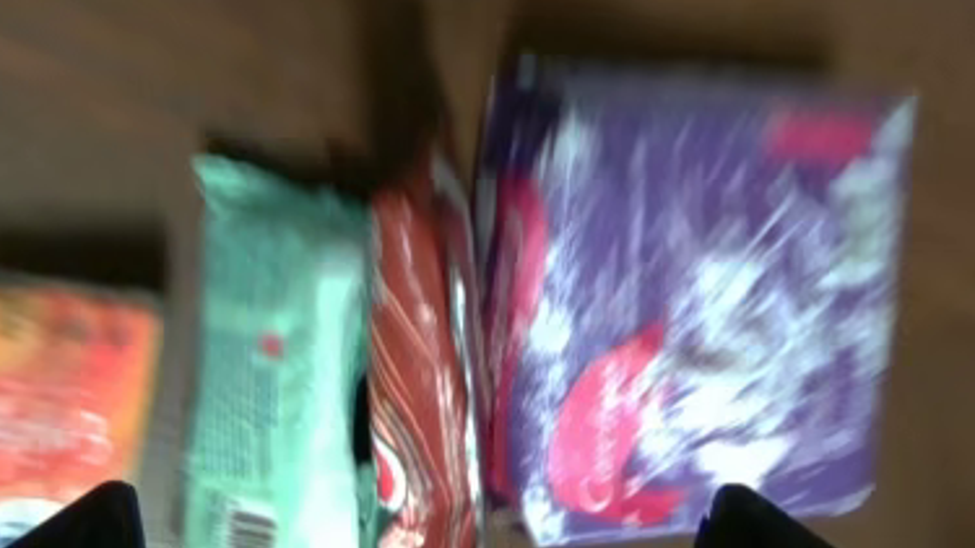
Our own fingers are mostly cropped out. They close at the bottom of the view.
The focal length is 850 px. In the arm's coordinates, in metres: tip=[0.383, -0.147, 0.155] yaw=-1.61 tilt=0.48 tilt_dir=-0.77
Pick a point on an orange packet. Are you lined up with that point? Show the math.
Orange packet: at (45, 346)
Going straight down, the gripper lands at: (250, 312)
Offset right in the image: about -0.049 m
Offset up in the image: about -0.007 m
Image right, in the arm's axes = (cos(yaw), sin(yaw)) = (cos(-1.61), sin(-1.61)) = (-0.039, -0.999)
Image up, in the arm's axes = (-sin(yaw), cos(yaw)) = (0.999, -0.039)
Move = offset right * image right + offset up * image up = -0.049 * (-0.039, -0.999) + (-0.007) * (0.999, -0.039) = (-0.005, 0.049) m
New position = tip + move = (0.383, -0.147) + (-0.005, 0.049) = (0.378, -0.098) m
Distance to move = sqrt((-0.005)^2 + 0.049^2) = 0.049 m
Lined up (within 0.02 m)? 0.049 >= 0.02, so no
